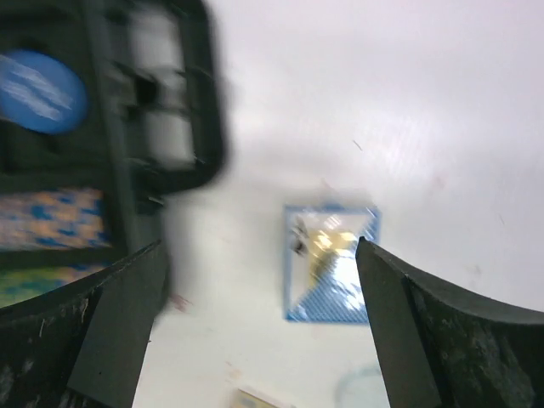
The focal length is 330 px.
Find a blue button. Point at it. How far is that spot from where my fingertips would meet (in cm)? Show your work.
Where the fingertips would meet: at (260, 250), depth ≈ 14.9 cm
Blue button: at (42, 93), depth ≈ 20.9 cm
Ahead = object depth − fingertip depth = 20.9 − 14.9 = 6.0 cm
Right of the fingertips ≈ -14.1 cm
Down from the fingertips ≈ -9.1 cm
Straight-line distance = √(ahead² + right² + down²) = √(6.0² + (-14.1)² + (-9.1)²) = 17.8 cm
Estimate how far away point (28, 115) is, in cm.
21.1
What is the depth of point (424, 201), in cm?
24.9
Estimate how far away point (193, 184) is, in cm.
23.5
